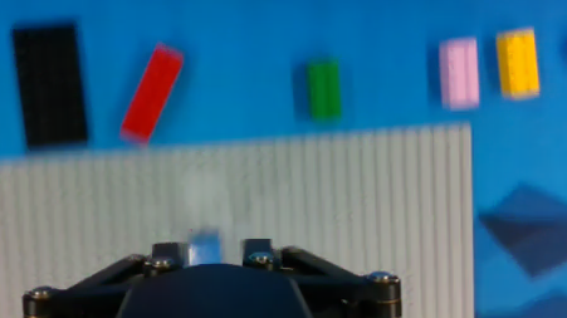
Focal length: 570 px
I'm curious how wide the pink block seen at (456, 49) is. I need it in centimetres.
To grasp the pink block seen at (456, 49), the gripper must open about 1.9 cm.

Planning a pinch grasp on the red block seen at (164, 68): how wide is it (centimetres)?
Side to side, the width of the red block seen at (164, 68) is about 1.7 cm.

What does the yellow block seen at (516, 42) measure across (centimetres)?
For the yellow block seen at (516, 42), the width is 1.9 cm.

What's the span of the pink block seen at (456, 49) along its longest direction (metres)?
In the real world, the longest dimension of the pink block seen at (456, 49) is about 0.038 m.

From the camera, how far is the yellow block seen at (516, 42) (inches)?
The estimated depth of the yellow block seen at (516, 42) from the camera is 12.3 in.

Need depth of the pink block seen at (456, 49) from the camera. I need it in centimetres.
The distance from the camera to the pink block seen at (456, 49) is 30.8 cm.

